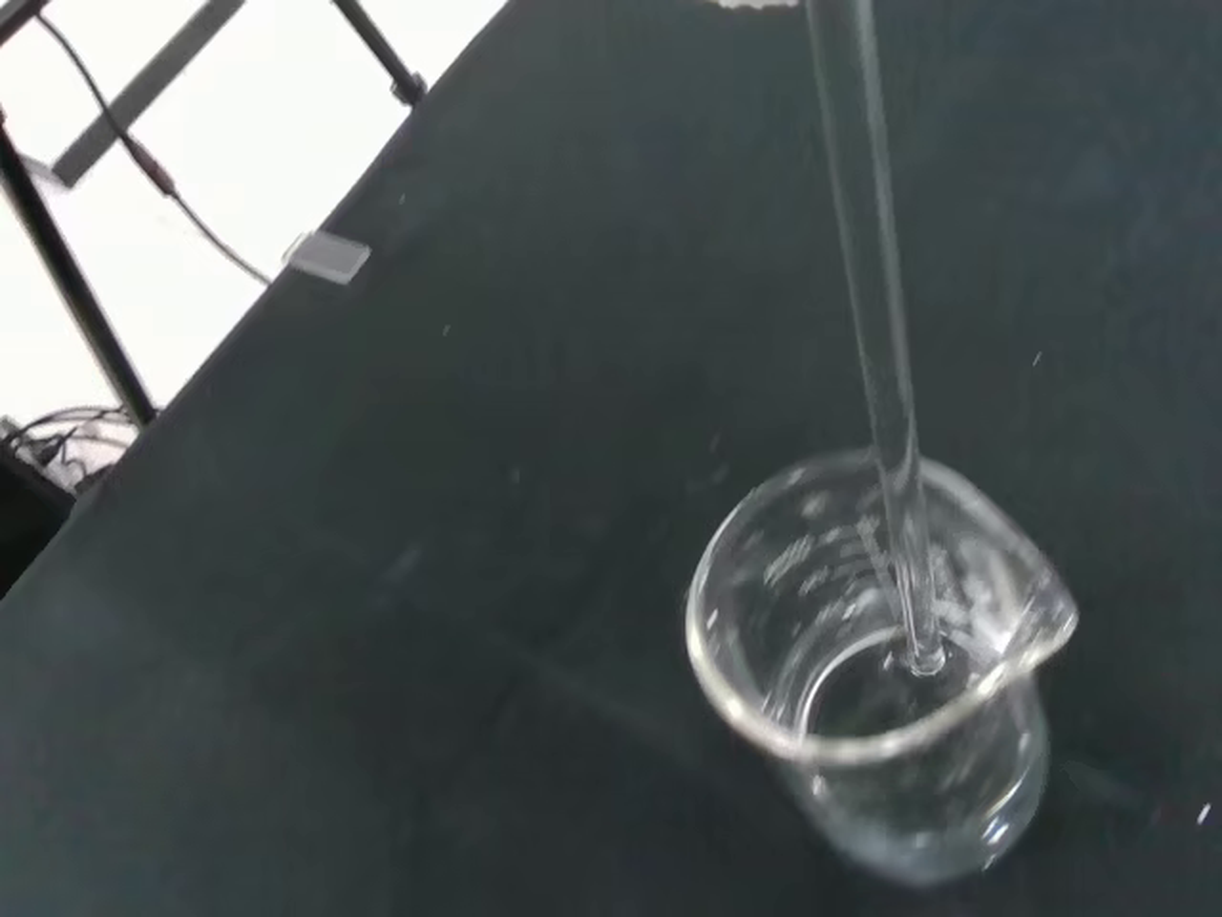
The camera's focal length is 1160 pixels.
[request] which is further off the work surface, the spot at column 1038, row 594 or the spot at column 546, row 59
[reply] The spot at column 1038, row 594
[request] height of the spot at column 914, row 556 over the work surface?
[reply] 63 mm
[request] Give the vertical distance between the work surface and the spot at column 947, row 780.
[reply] 66 mm
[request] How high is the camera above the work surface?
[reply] 317 mm
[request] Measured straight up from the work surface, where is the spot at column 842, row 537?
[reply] 72 mm
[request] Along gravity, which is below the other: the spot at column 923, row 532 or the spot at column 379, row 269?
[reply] The spot at column 379, row 269
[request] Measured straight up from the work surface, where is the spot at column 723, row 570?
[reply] 92 mm
